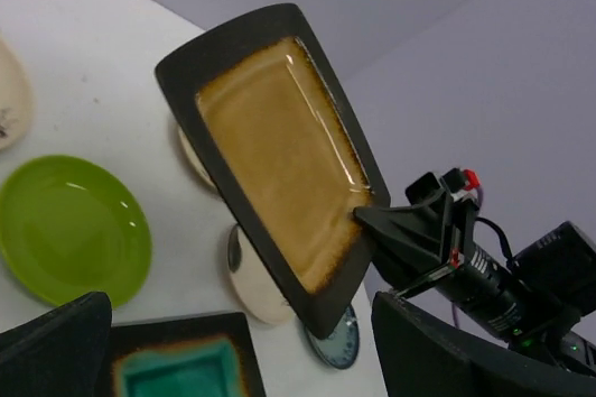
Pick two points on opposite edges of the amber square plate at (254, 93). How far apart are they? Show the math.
Physical size ~ 19.8 cm
Edges: (216, 27), (361, 280)
Size in pixels = sqrt((361 - 216)**2 + (280 - 27)**2) = 292 px
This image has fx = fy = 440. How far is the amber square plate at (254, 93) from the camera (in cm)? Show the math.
Depth = focal length * physical size / size in pixels = 440 * 19.8 / 292 = 29.8 cm
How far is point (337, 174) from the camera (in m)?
0.346
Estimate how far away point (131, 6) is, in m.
0.563
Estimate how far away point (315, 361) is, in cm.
63.5
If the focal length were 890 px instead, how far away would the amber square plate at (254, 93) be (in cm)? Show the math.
Depth = focal length * physical size / size in pixels = 890 * 19.8 / 292 = 60.3 cm
